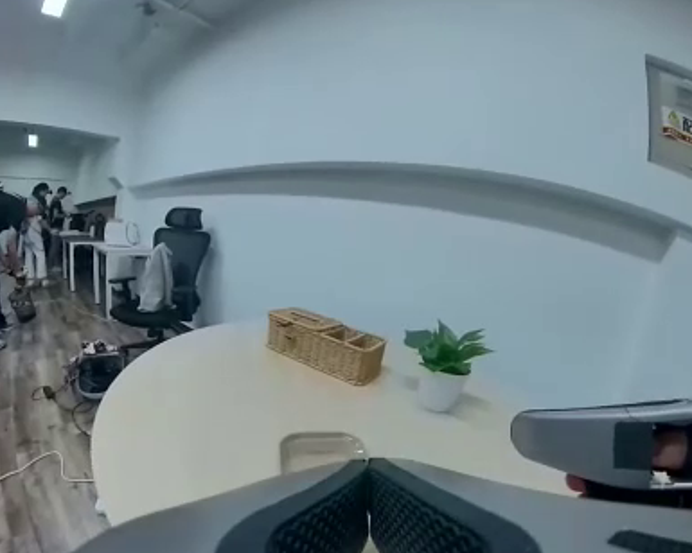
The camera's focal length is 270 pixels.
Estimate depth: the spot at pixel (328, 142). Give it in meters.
About 1.44 m from the camera.
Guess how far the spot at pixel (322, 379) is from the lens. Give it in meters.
I'd estimate 0.58 m.
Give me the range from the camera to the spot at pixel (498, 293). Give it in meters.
Its depth is about 1.15 m.
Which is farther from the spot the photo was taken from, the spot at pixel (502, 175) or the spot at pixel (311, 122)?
The farther one is the spot at pixel (311, 122).
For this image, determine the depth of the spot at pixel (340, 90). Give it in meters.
The spot at pixel (340, 90) sits about 1.41 m away.
